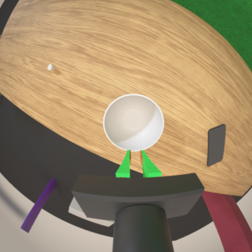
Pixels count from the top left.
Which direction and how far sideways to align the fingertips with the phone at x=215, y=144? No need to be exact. Right 28 cm
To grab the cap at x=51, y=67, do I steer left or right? Left
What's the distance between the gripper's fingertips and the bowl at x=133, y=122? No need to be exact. 13 cm
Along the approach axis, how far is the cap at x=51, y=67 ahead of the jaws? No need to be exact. 14 cm
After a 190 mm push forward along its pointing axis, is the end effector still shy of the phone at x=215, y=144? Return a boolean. False
